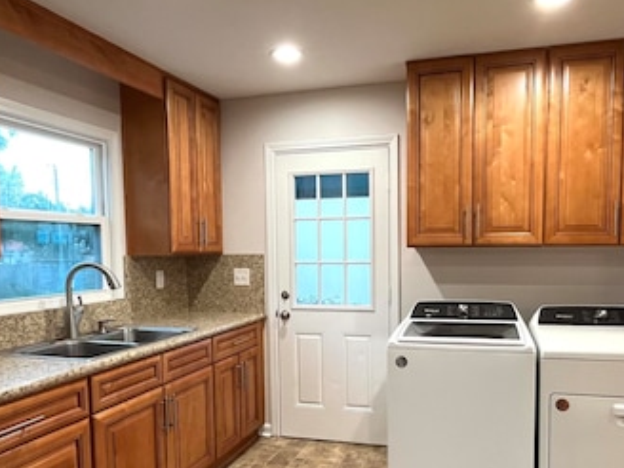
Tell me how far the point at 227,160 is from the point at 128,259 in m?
0.98

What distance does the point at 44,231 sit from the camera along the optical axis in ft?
9.22

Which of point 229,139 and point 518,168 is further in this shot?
point 229,139

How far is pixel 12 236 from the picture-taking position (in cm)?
262

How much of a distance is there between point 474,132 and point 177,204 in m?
1.80

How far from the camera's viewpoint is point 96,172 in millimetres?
3197

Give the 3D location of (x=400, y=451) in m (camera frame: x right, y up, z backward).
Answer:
(0.44, -1.06, -2.32)

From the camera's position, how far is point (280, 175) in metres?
3.57

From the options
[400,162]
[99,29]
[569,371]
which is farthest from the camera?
[400,162]

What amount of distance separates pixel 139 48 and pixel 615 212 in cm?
263

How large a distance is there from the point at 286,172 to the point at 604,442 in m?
2.48

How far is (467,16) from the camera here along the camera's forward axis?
2.36 meters

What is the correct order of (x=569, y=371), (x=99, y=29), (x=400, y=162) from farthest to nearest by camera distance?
(x=400, y=162), (x=99, y=29), (x=569, y=371)

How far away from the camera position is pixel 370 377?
10.9 feet

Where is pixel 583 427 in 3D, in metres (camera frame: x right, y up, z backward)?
(1.20, -0.85, -2.05)

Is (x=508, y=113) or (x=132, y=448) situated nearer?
(x=132, y=448)

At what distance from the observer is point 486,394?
2.19 m

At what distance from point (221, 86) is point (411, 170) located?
1.39 m

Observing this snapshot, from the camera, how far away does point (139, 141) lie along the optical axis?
3.24 m

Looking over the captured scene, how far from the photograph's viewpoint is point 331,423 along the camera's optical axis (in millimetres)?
3406

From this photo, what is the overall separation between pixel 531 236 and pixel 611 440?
1.12 metres

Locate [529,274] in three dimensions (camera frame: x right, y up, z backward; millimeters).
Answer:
(1363, -263, -3014)
